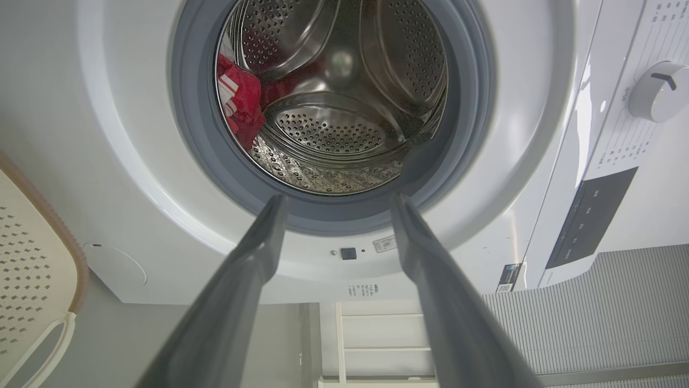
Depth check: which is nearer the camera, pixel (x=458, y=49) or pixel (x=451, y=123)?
pixel (x=458, y=49)
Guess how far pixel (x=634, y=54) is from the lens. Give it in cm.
23.6
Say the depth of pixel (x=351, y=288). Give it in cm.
42.7
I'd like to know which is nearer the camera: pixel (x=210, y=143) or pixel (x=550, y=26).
pixel (x=550, y=26)
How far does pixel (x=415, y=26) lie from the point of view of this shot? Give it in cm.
55.9
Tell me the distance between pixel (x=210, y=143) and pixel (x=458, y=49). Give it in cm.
29.6
